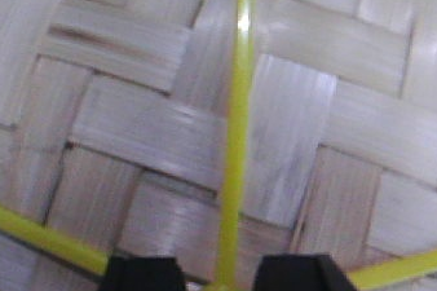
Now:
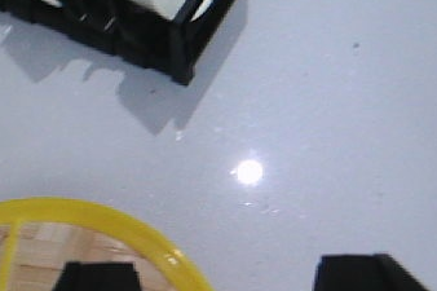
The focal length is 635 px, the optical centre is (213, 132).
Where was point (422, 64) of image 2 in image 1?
out of view
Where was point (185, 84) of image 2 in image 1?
out of view
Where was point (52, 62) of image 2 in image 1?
out of view
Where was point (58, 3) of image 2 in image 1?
out of view
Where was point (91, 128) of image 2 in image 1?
out of view
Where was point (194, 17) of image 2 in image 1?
out of view
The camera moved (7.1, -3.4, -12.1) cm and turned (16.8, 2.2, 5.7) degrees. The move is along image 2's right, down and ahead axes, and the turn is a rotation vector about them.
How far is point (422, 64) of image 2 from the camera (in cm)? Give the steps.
Match in image 1: out of view, so can't triangulate
Depth ≈ 53.9 cm
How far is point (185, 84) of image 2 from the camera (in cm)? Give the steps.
Match in image 1: out of view, so can't triangulate
Depth ≈ 53.0 cm
